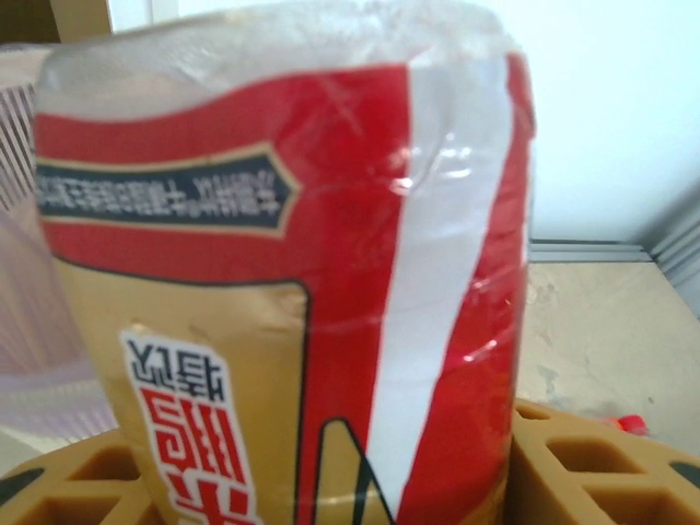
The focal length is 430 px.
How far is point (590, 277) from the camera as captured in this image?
74.9 centimetres

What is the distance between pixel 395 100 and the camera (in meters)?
0.055

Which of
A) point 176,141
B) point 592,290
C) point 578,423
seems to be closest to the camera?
point 176,141

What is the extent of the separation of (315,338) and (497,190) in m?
0.032

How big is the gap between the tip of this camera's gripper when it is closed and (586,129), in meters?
0.694

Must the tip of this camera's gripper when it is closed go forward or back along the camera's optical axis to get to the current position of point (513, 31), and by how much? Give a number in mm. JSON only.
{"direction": "forward", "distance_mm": 398}

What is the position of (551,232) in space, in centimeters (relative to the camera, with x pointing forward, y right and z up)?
(84.1, 40.8, 5.4)

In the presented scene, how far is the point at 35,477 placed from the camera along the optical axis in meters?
0.062

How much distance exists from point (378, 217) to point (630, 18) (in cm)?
63.0

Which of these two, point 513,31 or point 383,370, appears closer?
point 383,370

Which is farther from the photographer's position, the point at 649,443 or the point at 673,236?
the point at 673,236

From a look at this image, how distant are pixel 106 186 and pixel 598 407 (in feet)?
2.243

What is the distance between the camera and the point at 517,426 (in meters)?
0.073

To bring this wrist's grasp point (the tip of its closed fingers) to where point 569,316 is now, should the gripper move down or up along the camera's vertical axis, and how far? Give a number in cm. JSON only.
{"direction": "down", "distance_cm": 5.6}

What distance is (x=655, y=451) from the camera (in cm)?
6.5

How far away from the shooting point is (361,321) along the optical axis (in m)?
0.054

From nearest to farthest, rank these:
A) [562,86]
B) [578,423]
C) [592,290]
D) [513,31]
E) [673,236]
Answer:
1. [578,423]
2. [513,31]
3. [562,86]
4. [592,290]
5. [673,236]

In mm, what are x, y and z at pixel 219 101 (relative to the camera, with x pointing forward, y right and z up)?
(53, -16, 20)

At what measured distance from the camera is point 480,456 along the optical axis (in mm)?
60

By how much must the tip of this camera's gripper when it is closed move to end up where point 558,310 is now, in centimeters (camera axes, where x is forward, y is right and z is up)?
(58.5, 33.9, -4.6)

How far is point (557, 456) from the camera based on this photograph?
7.0 cm

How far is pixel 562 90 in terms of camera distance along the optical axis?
57.2 cm

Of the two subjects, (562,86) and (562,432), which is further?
(562,86)

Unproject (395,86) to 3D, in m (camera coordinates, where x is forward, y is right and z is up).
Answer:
(0.055, 0.006, 0.022)

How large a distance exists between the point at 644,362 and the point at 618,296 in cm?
12.5

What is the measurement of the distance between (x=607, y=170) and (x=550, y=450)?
79.9 cm

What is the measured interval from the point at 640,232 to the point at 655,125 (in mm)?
330
